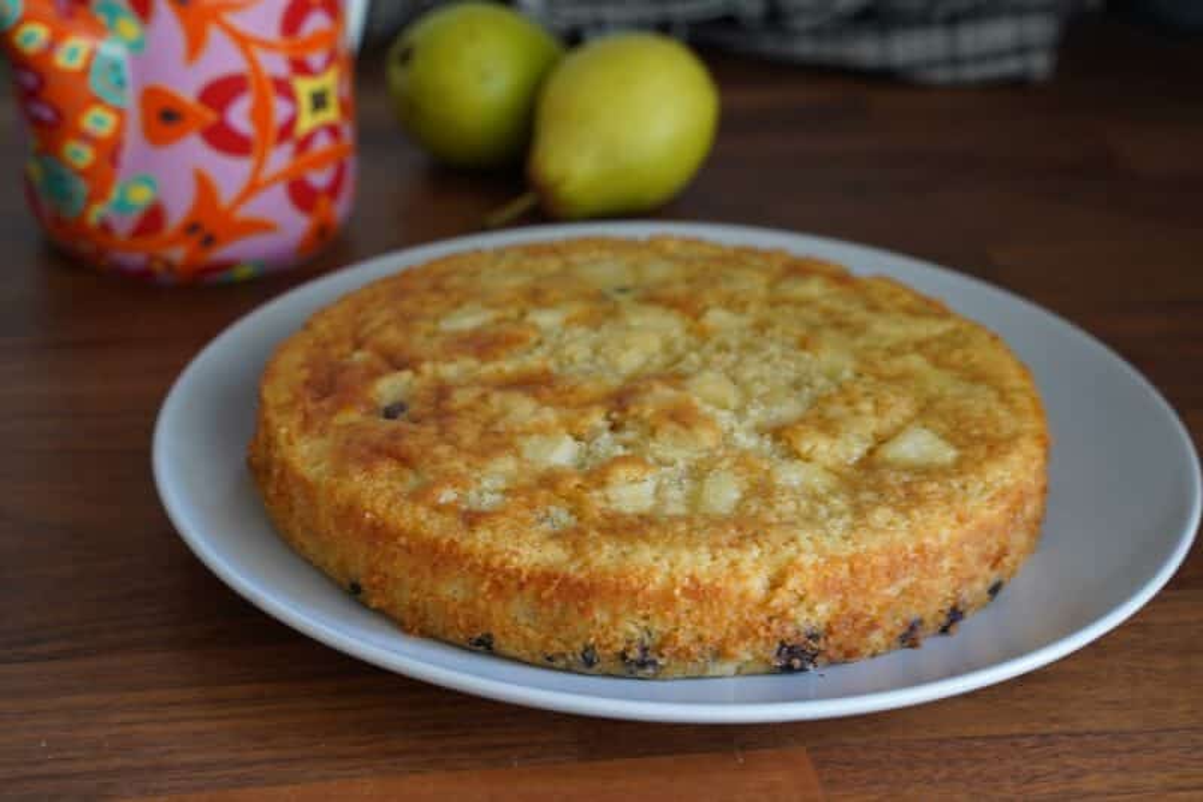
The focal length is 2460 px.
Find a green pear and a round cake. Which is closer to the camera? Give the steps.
Green pear: pixel (621, 127), depth ≈ 90.1 cm
Round cake: pixel (653, 455), depth ≈ 67.2 cm
Comparison: 67.2 < 90.1
Closer to the camera: round cake
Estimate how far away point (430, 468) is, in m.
0.665
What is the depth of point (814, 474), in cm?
66.5
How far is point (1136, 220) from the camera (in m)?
0.948
